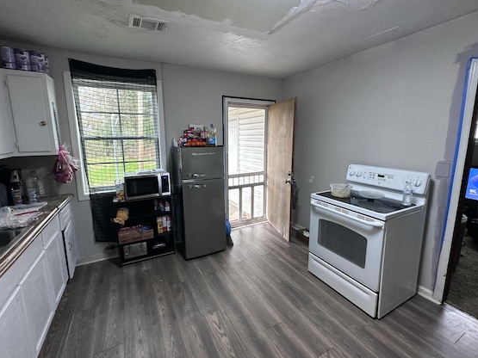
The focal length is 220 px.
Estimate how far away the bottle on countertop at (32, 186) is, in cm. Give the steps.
Edges: (30, 170), (33, 202)
Actual span ≈ 33.5 cm
Span in the image = √((33 − 30)² + (202 − 170)²) = 32 px
Distance from the camera = focal length × actual span ÷ span in the image = 220 × 33.5 ÷ 32 = 230.3 cm
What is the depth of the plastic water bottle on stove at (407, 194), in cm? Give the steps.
Edges: (408, 179), (407, 206)
Actual span ≈ 25.1 cm
Span in the image = √((408 − 407)² + (206 − 179)²) = 27 px
Distance from the camera = focal length × actual span ÷ span in the image = 220 × 25.1 ÷ 27 = 204.5 cm
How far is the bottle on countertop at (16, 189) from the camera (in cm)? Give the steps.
Edges: (13, 169), (18, 204)
Actual span ≈ 32.4 cm
Span in the image = √((18 − 13)² + (204 − 169)²) = 35 px
Distance from the camera = focal length × actual span ÷ span in the image = 220 × 32.4 ÷ 35 = 203.7 cm
